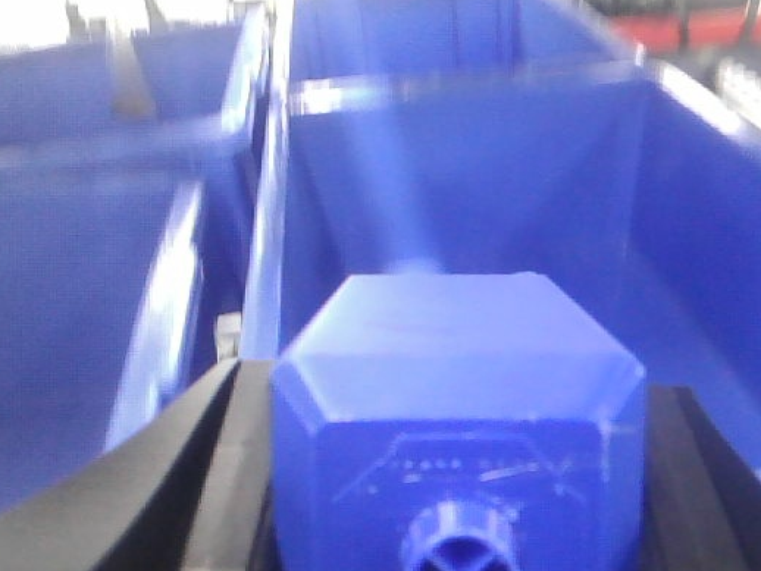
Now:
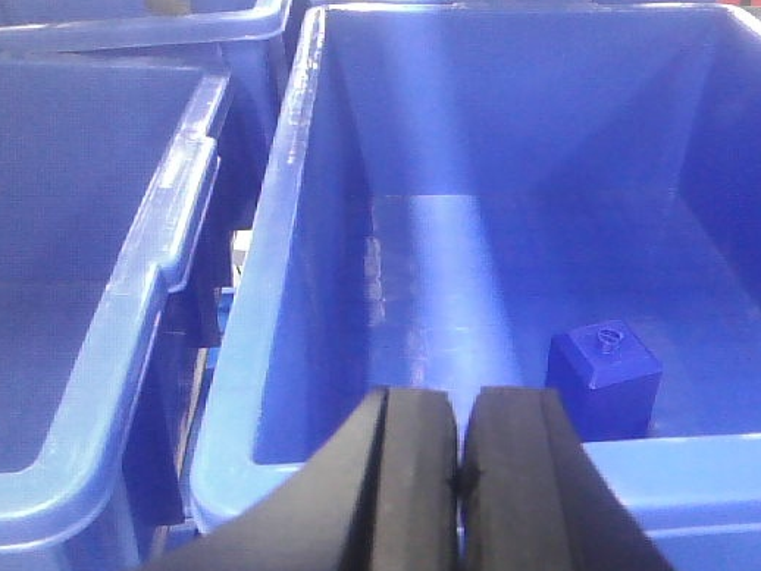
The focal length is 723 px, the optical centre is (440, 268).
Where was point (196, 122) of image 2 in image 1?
[177, 232]
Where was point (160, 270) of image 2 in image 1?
[161, 387]
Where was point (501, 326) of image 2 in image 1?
hidden
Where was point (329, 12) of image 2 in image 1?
[290, 109]
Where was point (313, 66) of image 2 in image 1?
[280, 164]
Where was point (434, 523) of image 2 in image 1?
moved
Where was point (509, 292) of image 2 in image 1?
hidden
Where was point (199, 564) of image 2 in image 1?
on the gripper
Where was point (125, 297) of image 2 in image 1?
[133, 416]
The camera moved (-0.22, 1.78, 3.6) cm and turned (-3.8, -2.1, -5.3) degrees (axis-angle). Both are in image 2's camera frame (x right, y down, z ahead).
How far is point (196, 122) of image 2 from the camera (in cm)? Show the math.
Same point in image 1: (177, 232)
Lens distortion: small
With the camera's turn undone = (177, 232) rotated by (3.8, 2.1, 5.3) degrees = (212, 162)
Disparity in y = 162 - 122 = 40 px
Pixels from centre = 162 - 268 = -106 px
Depth = (focal length × move down - pixels from centre × move ahead) / disparity = (723 × 1.78 - (-106) × 3.6) / 40 = (1286.94 - (-381.6)) / 40 = 1668.54 / 40 = 41.7 cm
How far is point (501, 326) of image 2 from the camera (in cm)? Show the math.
Same point in image 1: hidden, so can't triangulate
Estimated depth ≈ 52.3 cm
